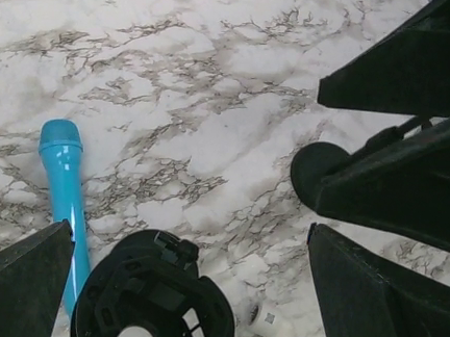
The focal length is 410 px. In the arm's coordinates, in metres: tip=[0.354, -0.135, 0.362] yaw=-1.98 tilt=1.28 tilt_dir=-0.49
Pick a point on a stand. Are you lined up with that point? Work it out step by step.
Stand: at (184, 308)
Where the gripper would land, going straight down: (142, 285)
Error right in the picture ≈ 0.032 m
Error up in the picture ≈ -0.011 m
Picture right, in the arm's axes = (cos(yaw), sin(yaw)) = (cos(-1.98), sin(-1.98)) = (-0.398, -0.917)
Picture up, in the arm's axes = (-sin(yaw), cos(yaw)) = (0.917, -0.398)
Move = error right × picture right + error up × picture up = 0.032 × (-0.398, -0.917) + (-0.011) × (0.917, -0.398) = (-0.023, -0.025) m
New position = tip + move = (0.354, -0.135) + (-0.023, -0.025) = (0.331, -0.160) m
Distance to move = √((-0.023)² + (-0.025)²) = 0.034 m
Lined up (within 0.02 m)? 0.034 ≥ 0.02, so no
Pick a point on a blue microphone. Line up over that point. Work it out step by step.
Blue microphone: at (66, 193)
Where the gripper would land, going straight down: (142, 285)
Error right in the picture ≈ -0.067 m
Error up in the picture ≈ 0.120 m
Picture right, in the arm's axes = (cos(yaw), sin(yaw)) = (cos(-1.98), sin(-1.98)) = (-0.398, -0.917)
Picture up, in the arm's axes = (-sin(yaw), cos(yaw)) = (0.917, -0.398)
Move = error right × picture right + error up × picture up = -0.067 × (-0.398, -0.917) + 0.120 × (0.917, -0.398) = (0.137, 0.014) m
New position = tip + move = (0.354, -0.135) + (0.137, 0.014) = (0.491, -0.121) m
Distance to move = √(0.137² + 0.014²) = 0.138 m
Lined up before moving (within 0.02 m)? 0.138 ≥ 0.02, so no
